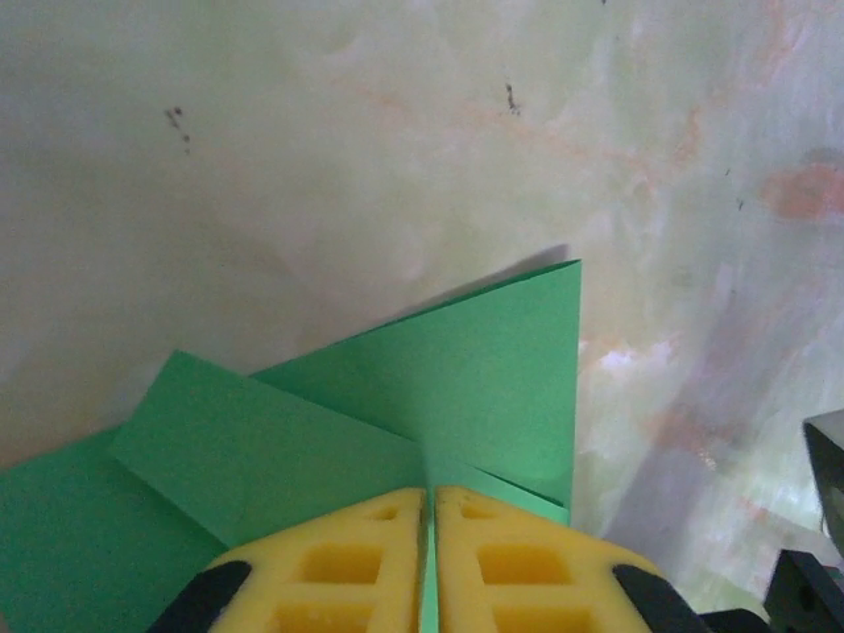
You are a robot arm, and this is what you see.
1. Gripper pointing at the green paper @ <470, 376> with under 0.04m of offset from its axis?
yes
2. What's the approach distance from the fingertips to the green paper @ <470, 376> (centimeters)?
0.5
